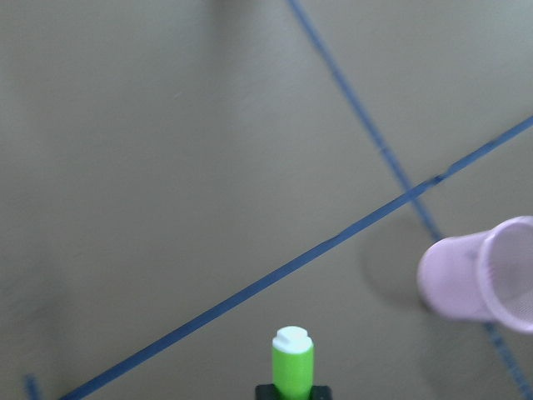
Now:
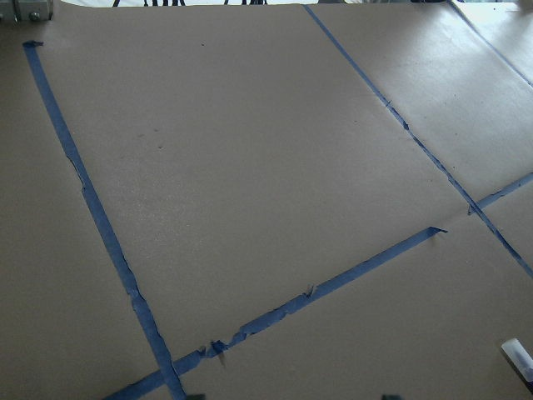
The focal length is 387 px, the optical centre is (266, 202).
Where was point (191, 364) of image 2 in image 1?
[422, 189]
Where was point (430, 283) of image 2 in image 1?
out of view
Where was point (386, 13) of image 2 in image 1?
out of view
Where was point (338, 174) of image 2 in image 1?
[511, 40]
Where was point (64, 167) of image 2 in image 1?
[313, 59]
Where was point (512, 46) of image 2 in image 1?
out of view
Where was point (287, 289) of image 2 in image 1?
[477, 139]
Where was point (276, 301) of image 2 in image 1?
[471, 148]
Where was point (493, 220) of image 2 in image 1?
out of view
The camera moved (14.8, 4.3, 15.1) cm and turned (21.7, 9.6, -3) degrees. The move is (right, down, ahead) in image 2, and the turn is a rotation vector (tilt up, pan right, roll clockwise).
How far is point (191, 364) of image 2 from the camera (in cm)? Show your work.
Same point in image 1: (422, 189)
Lens distortion: small
Without the rotation = (422, 189) rotated by (-21.7, -9.6, 3) degrees = (354, 345)
Shift in x = 354 - 191 = 163 px
Pixels from centre = 354 - 266 = 88 px
Depth = (focal length · move right - pixels from centre · move ahead) / shift = (387 · 14.8 - 88 · 15.1) / 163 = (5727.6 - 1328.8) / 163 = 4398.8 / 163 = 27.0 cm
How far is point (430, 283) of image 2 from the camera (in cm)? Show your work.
Same point in image 1: out of view, so can't triangulate
Depth ≈ 38.0 cm
